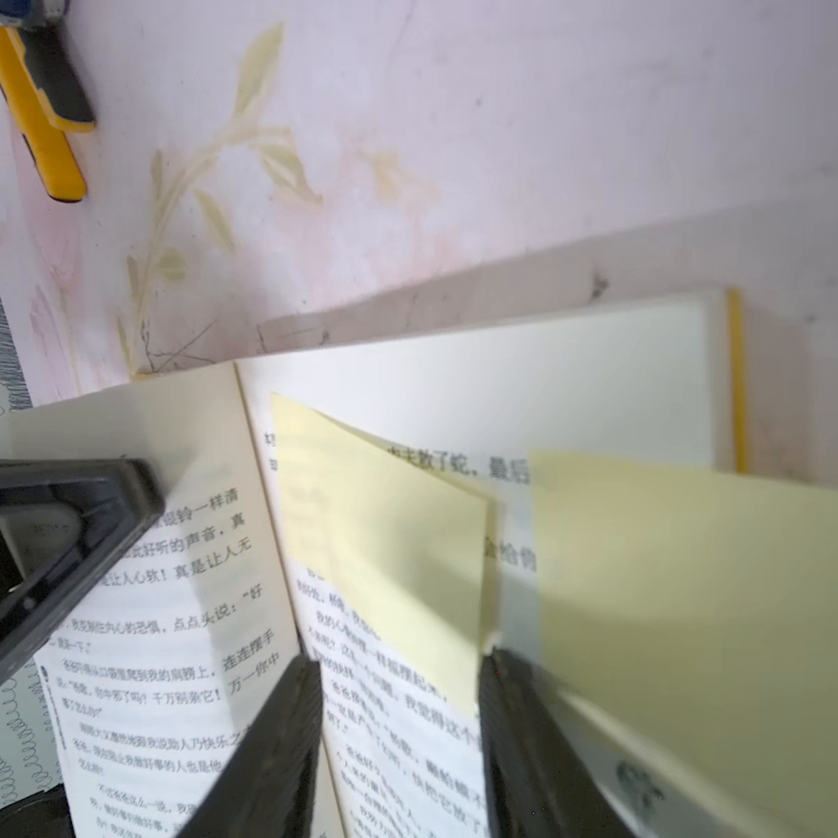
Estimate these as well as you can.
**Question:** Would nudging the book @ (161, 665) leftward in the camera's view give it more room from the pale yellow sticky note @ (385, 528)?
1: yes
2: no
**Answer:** 1: yes

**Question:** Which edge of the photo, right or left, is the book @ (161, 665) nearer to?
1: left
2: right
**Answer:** 1: left

